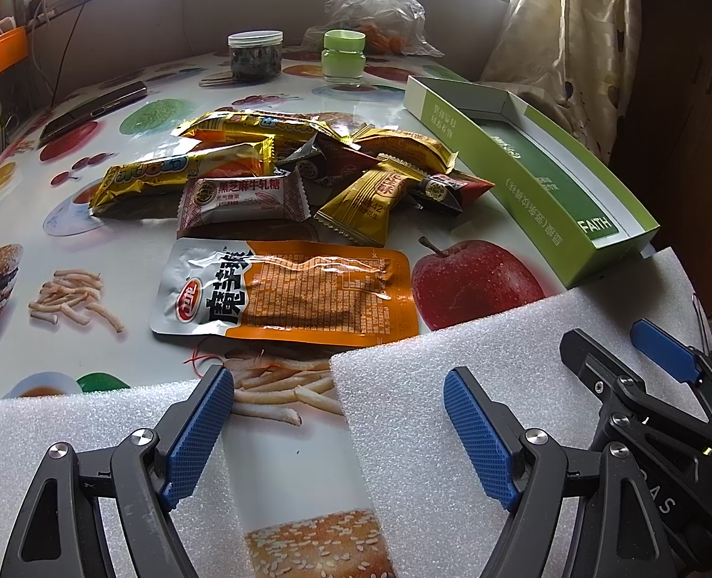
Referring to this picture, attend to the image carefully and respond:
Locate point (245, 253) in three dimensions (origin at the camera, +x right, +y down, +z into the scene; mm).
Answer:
(-54, -17, 150)

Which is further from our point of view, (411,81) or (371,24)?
(371,24)

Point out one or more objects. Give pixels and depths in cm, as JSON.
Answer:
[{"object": "flat silver-and-orange foil snack pouch", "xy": [287, 291], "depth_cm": 13.8}]

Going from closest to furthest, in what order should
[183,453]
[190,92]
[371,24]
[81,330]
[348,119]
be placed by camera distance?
[183,453] < [81,330] < [348,119] < [190,92] < [371,24]

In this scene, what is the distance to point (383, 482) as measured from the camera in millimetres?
98

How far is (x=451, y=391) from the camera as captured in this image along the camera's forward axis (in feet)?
0.362

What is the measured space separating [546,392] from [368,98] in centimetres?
32.0

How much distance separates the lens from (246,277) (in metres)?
0.141

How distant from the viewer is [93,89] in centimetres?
34.5

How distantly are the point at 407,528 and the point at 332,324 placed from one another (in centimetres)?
8.8

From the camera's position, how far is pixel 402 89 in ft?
1.132

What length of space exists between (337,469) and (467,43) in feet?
2.895

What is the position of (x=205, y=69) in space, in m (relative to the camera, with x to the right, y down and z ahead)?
(-0.222, -0.333, 0.363)

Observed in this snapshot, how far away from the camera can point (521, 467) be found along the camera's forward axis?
6.5cm

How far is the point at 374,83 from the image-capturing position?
0.346 meters

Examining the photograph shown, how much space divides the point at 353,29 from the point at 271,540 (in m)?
0.640

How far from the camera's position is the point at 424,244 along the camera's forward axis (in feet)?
0.579

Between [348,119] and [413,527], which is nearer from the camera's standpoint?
[413,527]
